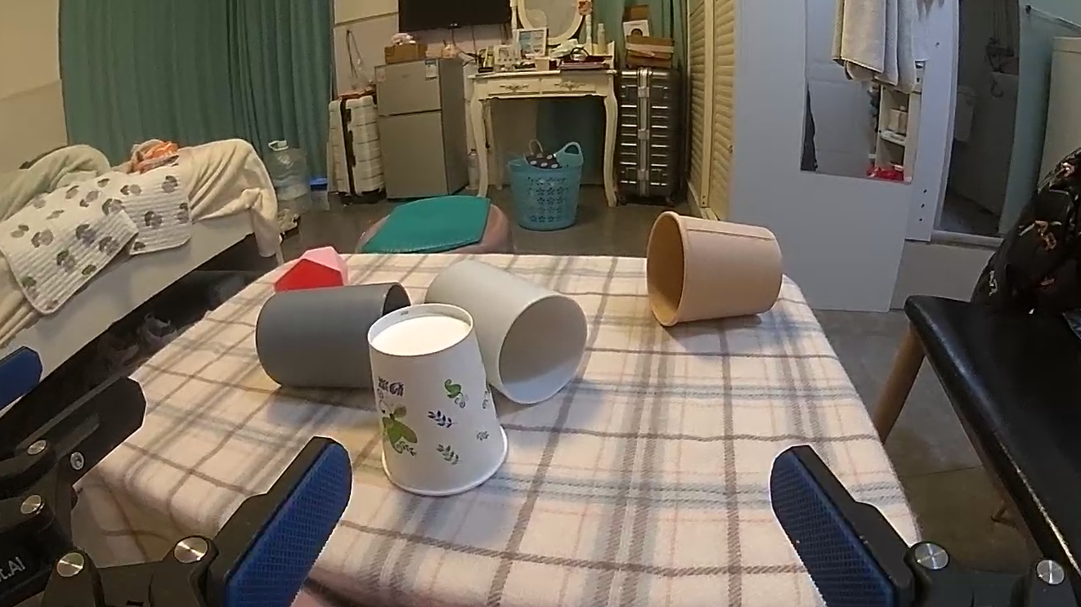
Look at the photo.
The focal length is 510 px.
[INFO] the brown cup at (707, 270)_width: 7.3 cm
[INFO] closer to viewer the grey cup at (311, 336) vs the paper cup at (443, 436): the paper cup
